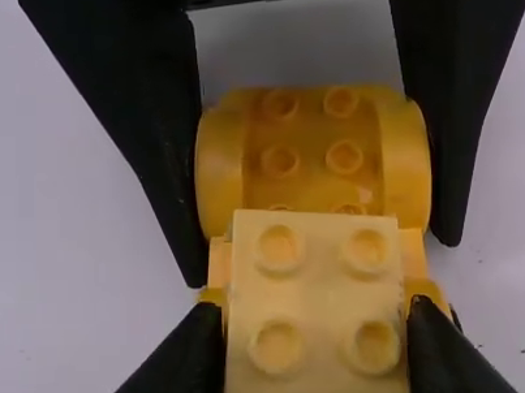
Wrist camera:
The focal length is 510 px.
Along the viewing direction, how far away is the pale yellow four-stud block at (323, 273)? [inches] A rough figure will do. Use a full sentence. The pale yellow four-stud block at (323, 273) has a depth from the camera of 4 inches.
